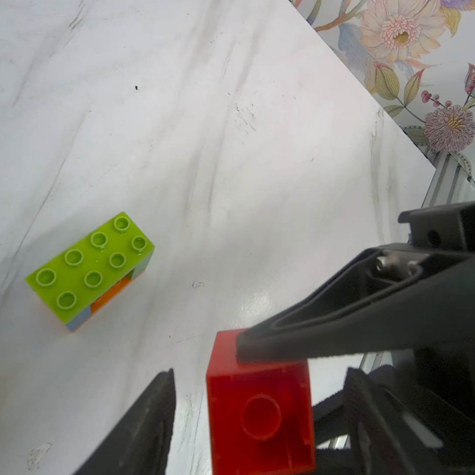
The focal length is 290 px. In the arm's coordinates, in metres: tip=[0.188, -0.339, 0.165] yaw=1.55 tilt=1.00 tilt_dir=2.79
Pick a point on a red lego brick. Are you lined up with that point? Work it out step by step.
Red lego brick: at (261, 424)
Going straight down, the gripper lands at: (261, 387)
Offset right in the picture ≈ -0.004 m
Offset up in the picture ≈ -0.008 m
Picture right, in the arm's axes = (cos(yaw), sin(yaw)) = (cos(1.55), sin(1.55)) = (0.021, 1.000)
Picture up, in the arm's axes = (-sin(yaw), cos(yaw)) = (-1.000, 0.021)
Move = offset right × picture right + offset up × picture up = -0.004 × (0.021, 1.000) + (-0.008) × (-1.000, 0.021) = (0.008, -0.004) m
Target = tip + move = (0.188, -0.339) + (0.008, -0.004) = (0.196, -0.343) m
Distance to move = √(0.008² + (-0.004)²) = 0.009 m
Lined up (within 0.02 m)? 0.009 < 0.02, so yes
